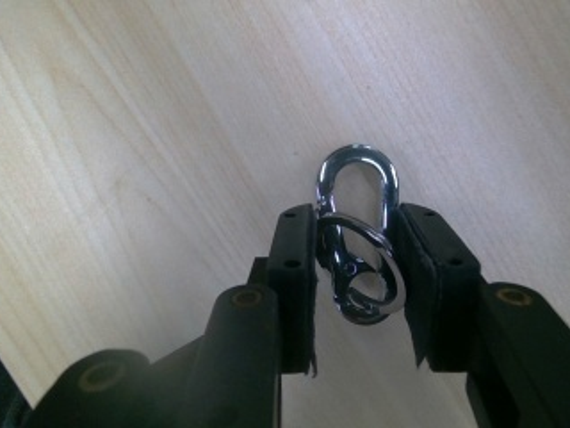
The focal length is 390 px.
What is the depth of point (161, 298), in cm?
12.5
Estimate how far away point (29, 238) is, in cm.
12.6
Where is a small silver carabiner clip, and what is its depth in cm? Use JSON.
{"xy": [366, 309], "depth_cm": 9.4}
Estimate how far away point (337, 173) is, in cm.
10.7
